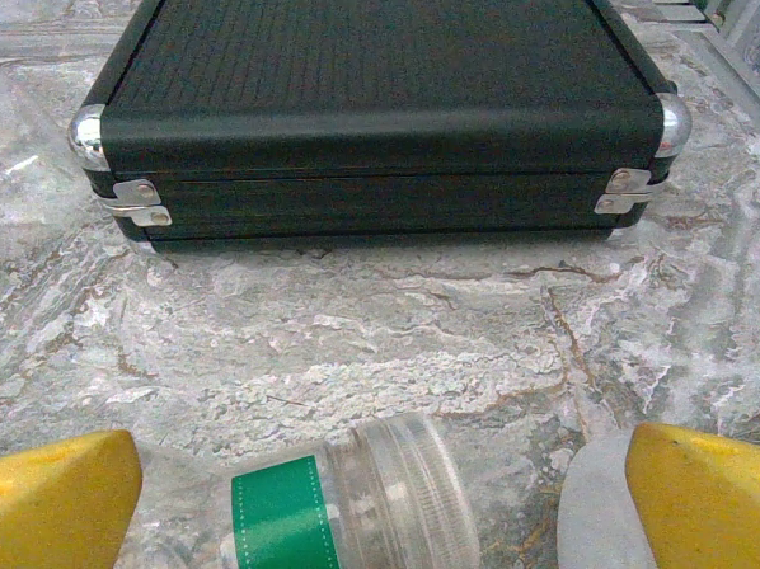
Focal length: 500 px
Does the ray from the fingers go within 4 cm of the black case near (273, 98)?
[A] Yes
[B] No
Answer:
B
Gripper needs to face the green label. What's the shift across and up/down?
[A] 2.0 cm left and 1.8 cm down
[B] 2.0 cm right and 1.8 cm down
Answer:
A
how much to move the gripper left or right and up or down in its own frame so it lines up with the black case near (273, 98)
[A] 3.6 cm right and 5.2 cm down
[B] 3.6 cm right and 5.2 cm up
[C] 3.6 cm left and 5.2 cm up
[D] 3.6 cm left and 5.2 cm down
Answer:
C
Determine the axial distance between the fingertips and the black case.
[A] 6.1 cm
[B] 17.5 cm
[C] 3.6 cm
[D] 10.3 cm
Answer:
D
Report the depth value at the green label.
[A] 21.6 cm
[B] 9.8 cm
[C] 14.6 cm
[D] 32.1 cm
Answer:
B
